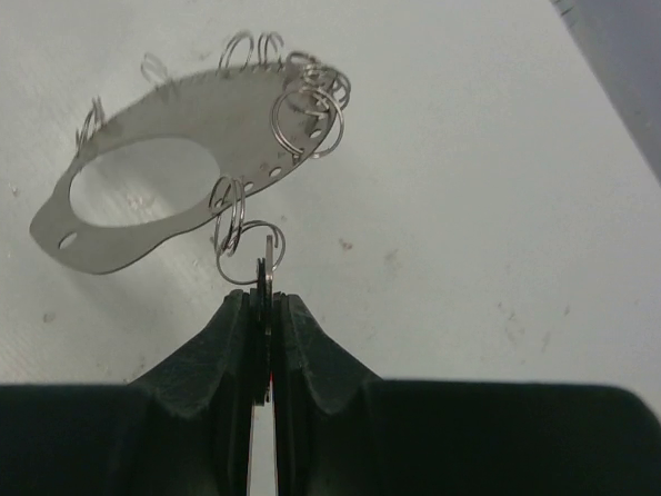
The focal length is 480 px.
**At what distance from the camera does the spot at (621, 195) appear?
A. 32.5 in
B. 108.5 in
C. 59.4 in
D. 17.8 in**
D

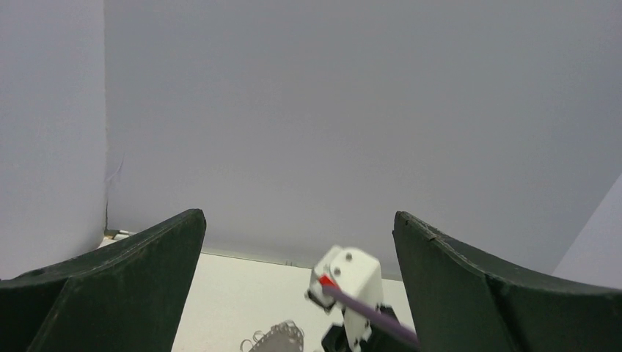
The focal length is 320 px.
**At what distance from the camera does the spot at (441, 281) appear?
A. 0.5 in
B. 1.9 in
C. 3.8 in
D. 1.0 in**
C

